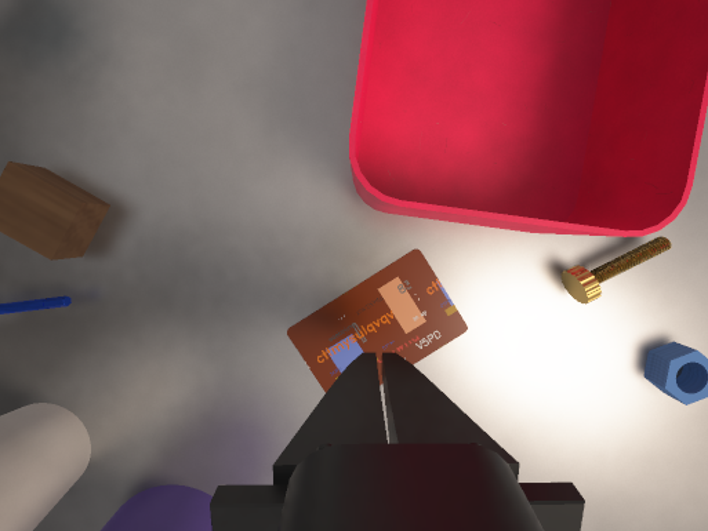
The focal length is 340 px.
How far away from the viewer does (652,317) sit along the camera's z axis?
0.603ft

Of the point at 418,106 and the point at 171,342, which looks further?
the point at 171,342

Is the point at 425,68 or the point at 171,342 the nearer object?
the point at 425,68

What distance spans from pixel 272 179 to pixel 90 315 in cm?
12.4

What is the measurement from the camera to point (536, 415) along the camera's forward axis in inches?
7.55

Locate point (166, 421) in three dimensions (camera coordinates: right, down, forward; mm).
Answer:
(-104, 86, 196)

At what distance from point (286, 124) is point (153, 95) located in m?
0.071

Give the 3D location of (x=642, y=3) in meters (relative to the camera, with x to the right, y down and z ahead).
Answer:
(0.130, -0.118, 0.141)

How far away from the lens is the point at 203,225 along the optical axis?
0.599ft

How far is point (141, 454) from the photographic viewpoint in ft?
0.652

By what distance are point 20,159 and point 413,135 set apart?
0.684 feet

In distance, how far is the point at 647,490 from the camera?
7.71 inches

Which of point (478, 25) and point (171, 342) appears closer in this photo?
point (478, 25)

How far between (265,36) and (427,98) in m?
0.090

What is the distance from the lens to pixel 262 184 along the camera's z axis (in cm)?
17.9

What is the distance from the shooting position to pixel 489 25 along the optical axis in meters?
0.164

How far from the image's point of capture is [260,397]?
194 millimetres
